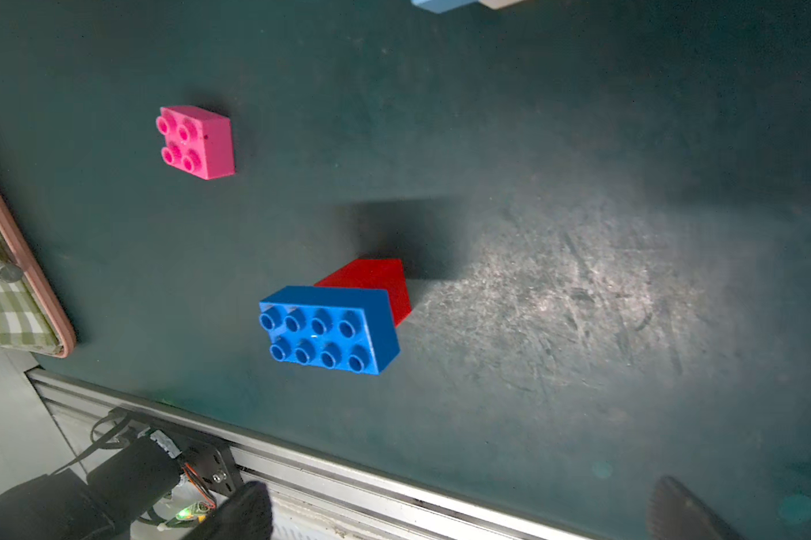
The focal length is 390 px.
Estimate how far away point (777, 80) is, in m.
0.13
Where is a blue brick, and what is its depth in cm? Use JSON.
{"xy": [329, 326], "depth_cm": 17.5}
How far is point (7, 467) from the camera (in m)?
0.55
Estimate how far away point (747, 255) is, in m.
0.15
